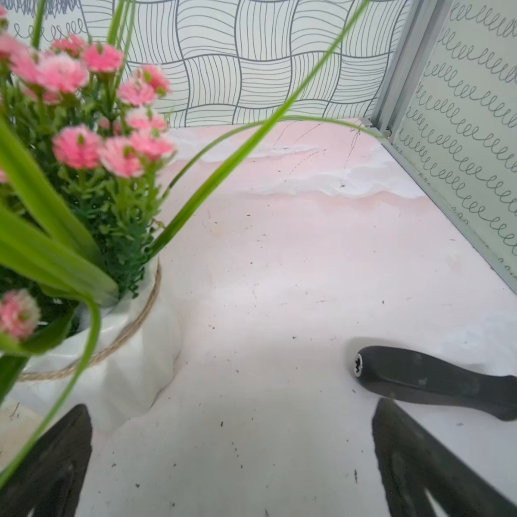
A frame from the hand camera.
Operator: Measure the gap from the fingertips to the dark tool handle seen at (402, 374). In centimeters, please. Leave out the unit.
Robot: 11.7
